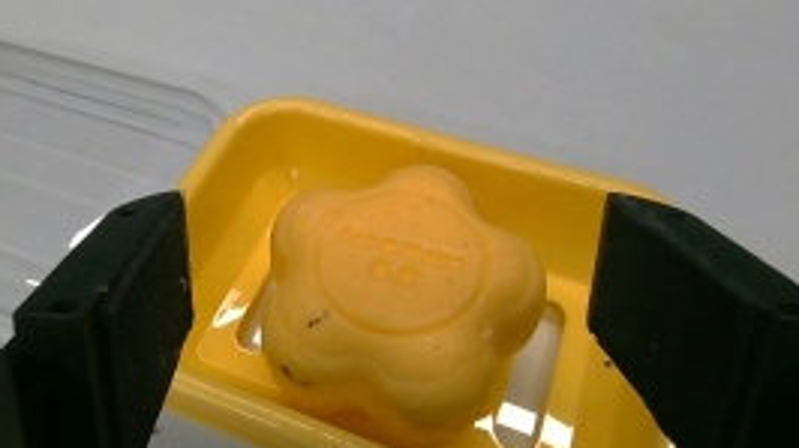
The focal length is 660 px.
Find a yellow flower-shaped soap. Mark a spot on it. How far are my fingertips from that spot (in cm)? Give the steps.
Where the fingertips would meet: pixel (387, 251), depth ~ 11.2 cm
Yellow flower-shaped soap: pixel (404, 302), depth ~ 13.5 cm
Forward = object depth - fingertip depth = 13.5 - 11.2 = 2.3 cm
Right of the fingertips ~ 0.5 cm
Down from the fingertips ~ 1.2 cm
Total distance = sqrt(forward**2 + right**2 + down**2) = sqrt(2.3**2 + 0.5**2 + 1.2**2) = 2.6 cm
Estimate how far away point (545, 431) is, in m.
0.16
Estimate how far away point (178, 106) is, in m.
0.24
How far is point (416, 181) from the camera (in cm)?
15.5
